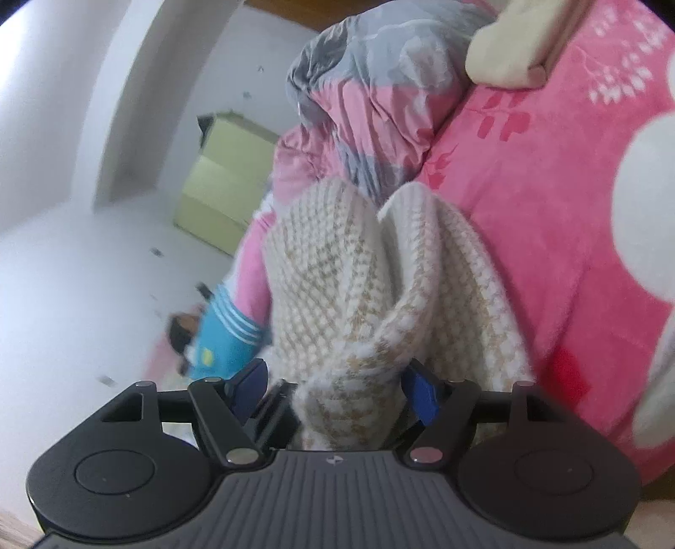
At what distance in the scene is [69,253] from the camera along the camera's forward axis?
1.681 m

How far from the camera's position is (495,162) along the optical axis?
0.303m

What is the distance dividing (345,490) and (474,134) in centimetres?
50.1

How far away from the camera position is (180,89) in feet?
7.392

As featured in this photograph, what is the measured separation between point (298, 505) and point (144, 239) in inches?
107.89

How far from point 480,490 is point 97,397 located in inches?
68.39

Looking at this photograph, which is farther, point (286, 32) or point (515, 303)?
point (286, 32)

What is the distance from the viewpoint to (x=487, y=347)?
0.504 ft

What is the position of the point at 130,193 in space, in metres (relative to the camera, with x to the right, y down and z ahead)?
(-2.023, -0.978, 2.561)

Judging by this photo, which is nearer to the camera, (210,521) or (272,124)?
(210,521)

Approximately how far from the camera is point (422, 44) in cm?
45.0

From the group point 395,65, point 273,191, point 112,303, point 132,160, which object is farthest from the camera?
point 132,160

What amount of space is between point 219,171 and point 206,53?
1.213 metres

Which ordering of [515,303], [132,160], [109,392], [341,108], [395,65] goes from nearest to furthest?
[515,303] → [395,65] → [341,108] → [109,392] → [132,160]

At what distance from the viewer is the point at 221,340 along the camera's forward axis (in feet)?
3.169

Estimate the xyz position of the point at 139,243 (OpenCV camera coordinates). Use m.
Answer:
(-1.576, -0.386, 2.194)

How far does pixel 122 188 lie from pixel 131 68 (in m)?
1.310

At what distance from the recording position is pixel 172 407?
7.7 cm

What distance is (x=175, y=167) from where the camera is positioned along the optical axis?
2.686 meters

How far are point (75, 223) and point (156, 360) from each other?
5.004ft

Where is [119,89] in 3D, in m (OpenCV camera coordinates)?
(-1.633, -1.533, 1.602)

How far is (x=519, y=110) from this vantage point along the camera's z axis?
0.952 feet

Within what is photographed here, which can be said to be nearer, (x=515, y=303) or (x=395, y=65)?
(x=515, y=303)
